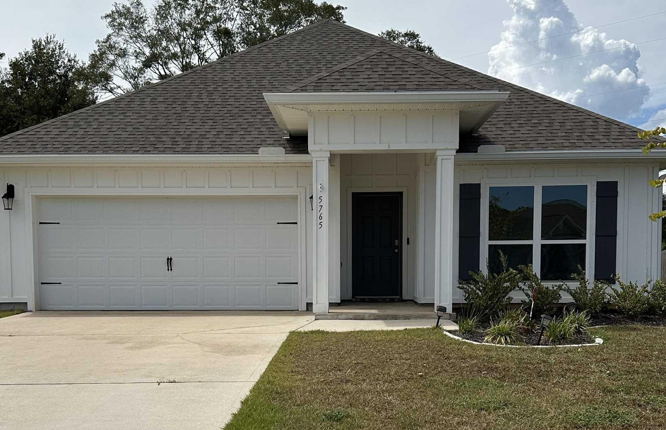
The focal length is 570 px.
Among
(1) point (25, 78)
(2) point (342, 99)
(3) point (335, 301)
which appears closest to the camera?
(2) point (342, 99)

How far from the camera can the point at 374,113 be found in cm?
883

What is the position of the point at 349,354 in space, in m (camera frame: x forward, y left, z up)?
(6.53, -0.19, -1.60)

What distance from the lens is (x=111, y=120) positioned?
11187mm

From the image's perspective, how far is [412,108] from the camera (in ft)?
28.7

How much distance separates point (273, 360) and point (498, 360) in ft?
8.11

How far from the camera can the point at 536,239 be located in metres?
10.0

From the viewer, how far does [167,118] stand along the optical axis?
11.2 meters

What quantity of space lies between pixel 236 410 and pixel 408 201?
22.3 ft

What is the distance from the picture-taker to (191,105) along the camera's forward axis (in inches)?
459

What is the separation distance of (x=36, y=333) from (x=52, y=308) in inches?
96.6

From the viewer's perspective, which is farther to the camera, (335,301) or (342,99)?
(335,301)

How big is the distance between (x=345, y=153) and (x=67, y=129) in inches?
213

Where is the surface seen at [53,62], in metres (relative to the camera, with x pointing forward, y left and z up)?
(29.39, 14.73, 8.01)

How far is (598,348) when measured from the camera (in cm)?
681

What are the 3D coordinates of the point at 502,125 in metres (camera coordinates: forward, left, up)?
(10.77, -3.20, 1.69)

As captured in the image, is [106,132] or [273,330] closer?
[273,330]

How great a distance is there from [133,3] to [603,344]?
105 feet

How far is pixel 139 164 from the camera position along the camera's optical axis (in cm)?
1017

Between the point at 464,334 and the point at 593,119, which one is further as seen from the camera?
the point at 593,119

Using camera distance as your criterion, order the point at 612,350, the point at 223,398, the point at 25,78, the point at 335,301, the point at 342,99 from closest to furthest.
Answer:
1. the point at 223,398
2. the point at 612,350
3. the point at 342,99
4. the point at 335,301
5. the point at 25,78

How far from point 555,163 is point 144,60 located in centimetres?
2733

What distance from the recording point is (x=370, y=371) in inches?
229
